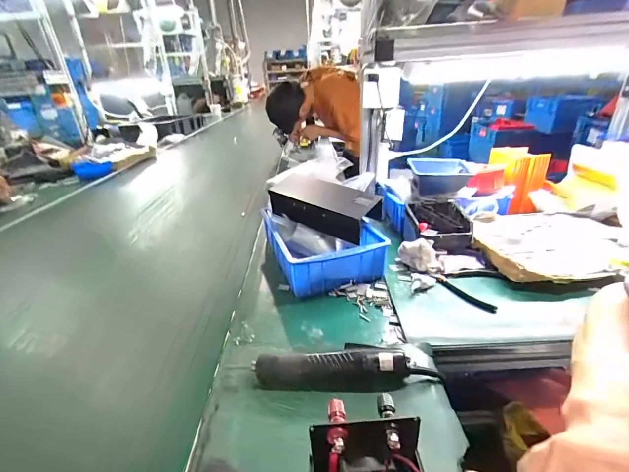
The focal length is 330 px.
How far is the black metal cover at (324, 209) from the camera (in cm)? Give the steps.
Opposite edges: (269, 188), (362, 218)
Actual size parallel to the image plane ≈ 22.0 cm
Size in the image = sqrt((362 - 269)^2 + (218 - 188)^2) = 98 px
Distance = focal length * actual size / size in the image = 330 * 22.0 / 98 = 74.1 cm
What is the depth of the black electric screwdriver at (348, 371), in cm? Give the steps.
Opposite edges: (253, 371), (438, 371)
Actual size parallel to the image plane ≈ 24.7 cm
Size in the image = 438 - 253 = 185 px
Distance = focal length * actual size / size in the image = 330 * 24.7 / 185 = 44.1 cm
